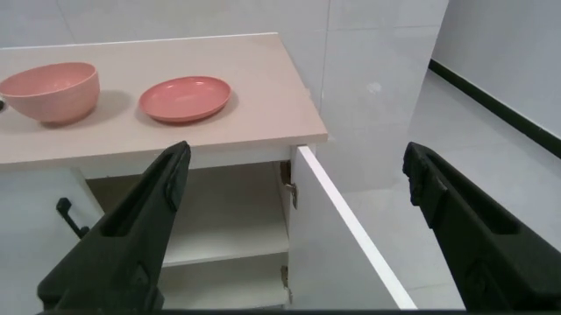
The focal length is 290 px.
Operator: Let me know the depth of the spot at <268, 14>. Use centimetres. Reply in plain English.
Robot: It's roughly 88.6 cm from the lens.
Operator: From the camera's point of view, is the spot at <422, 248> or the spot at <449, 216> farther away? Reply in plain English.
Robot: It's the spot at <422, 248>.
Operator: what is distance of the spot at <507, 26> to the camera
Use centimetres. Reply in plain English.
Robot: 157.9 cm, roughly.
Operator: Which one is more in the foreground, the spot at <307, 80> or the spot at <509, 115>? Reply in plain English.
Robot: The spot at <307, 80> is the nearer one.
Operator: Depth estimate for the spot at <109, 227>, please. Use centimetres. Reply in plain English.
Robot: 7.9 cm, roughly.
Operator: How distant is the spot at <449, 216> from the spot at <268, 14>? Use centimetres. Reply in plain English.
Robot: Somewhere around 92.5 cm.
